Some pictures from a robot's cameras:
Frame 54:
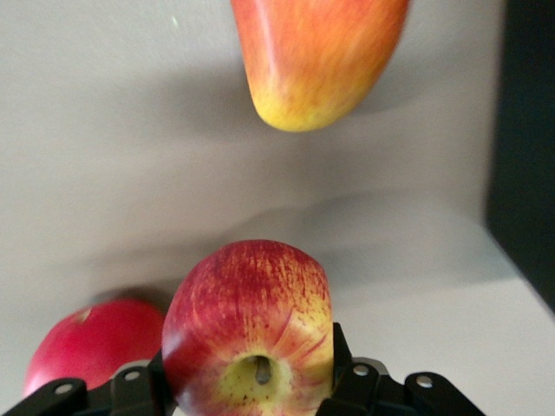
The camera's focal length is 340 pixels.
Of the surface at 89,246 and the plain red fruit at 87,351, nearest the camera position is the plain red fruit at 87,351.
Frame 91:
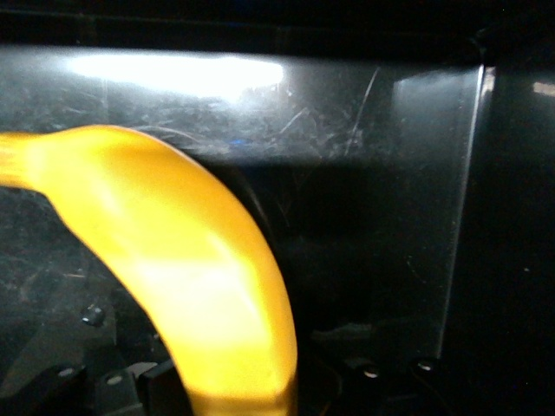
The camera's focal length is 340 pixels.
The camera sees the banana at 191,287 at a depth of eight centimetres.
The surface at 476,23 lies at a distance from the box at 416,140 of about four centimetres.
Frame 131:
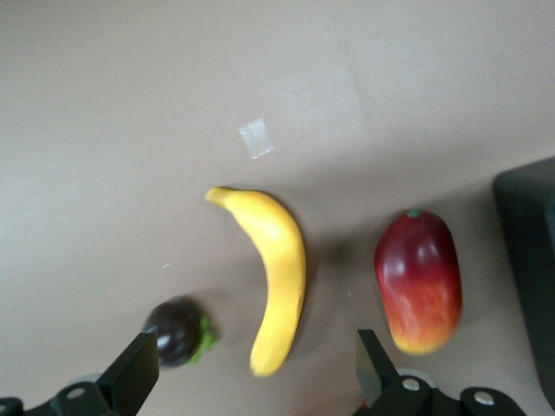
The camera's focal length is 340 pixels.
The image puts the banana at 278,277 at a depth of twenty-nine centimetres.
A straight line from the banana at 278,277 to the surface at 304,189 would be eight centimetres long.
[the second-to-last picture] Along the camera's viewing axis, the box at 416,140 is thirteen centimetres out.
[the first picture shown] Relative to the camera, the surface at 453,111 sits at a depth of seventeen centimetres.
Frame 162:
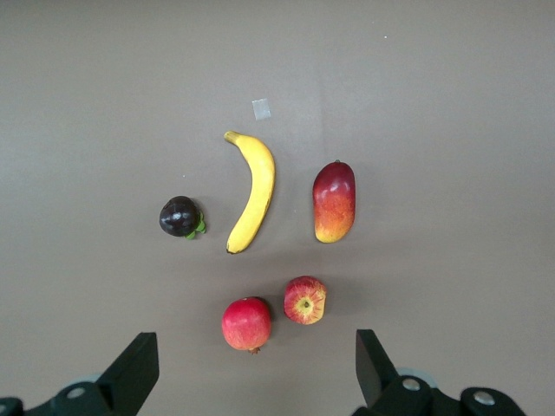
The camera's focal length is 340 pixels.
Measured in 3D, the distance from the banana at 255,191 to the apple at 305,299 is eighteen centimetres.
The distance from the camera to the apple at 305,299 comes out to forty-eight centimetres.
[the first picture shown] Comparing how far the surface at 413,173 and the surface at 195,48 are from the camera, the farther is the surface at 413,173.
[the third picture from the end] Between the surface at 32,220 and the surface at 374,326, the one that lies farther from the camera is the surface at 374,326.
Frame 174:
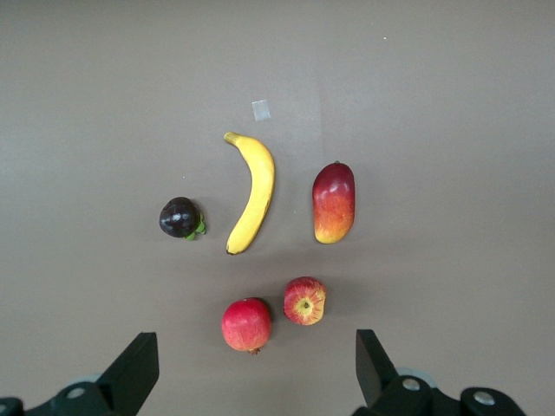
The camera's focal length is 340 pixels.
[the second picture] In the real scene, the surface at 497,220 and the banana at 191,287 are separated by eleven centimetres, point to point.
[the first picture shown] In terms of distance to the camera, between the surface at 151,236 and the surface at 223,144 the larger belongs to the surface at 151,236.
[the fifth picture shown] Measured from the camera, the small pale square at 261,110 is fifty-two centimetres away.
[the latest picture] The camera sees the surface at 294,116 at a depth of fifty-two centimetres.
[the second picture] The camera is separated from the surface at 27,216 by twelve centimetres.
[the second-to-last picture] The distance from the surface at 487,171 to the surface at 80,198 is sixty-five centimetres.
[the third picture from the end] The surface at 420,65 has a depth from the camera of twenty-six centimetres.
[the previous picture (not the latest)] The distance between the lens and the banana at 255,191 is fifty-one centimetres.
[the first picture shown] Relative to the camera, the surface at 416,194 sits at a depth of nineteen centimetres.
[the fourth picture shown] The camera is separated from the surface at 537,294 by fifty-three centimetres.
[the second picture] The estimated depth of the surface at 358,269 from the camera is fourteen centimetres.
